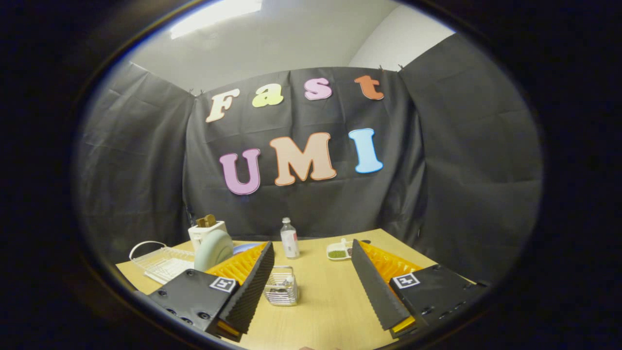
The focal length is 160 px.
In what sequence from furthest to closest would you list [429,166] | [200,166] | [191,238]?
[200,166], [429,166], [191,238]

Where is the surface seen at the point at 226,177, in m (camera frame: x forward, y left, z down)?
(0.927, 0.573, -0.027)

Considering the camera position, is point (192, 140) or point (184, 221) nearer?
point (184, 221)

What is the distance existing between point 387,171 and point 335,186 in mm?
320

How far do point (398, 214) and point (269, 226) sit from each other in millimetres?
771

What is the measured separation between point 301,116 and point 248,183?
582 mm

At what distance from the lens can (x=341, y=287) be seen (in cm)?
34.2

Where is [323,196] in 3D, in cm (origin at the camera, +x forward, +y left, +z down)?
(89.0, -5.3, 9.8)

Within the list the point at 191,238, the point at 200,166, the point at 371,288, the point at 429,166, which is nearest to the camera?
the point at 371,288

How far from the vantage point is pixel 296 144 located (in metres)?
0.92

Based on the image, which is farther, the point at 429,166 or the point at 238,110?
the point at 238,110

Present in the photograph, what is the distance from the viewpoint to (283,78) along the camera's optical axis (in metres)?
0.97

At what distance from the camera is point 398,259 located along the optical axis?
9.4cm

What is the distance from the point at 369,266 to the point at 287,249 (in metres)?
0.53

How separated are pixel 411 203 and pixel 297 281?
2.512 ft

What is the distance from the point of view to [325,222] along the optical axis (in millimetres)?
883

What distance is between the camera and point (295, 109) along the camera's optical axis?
0.94 metres

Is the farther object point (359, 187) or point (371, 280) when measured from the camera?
point (359, 187)

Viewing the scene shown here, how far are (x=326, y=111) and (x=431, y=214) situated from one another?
0.99 m

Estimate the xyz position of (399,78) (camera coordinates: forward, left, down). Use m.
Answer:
(0.855, -0.669, -0.925)

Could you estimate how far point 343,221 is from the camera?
2.830ft

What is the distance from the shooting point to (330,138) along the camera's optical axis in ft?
2.99

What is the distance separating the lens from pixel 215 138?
94.7 centimetres
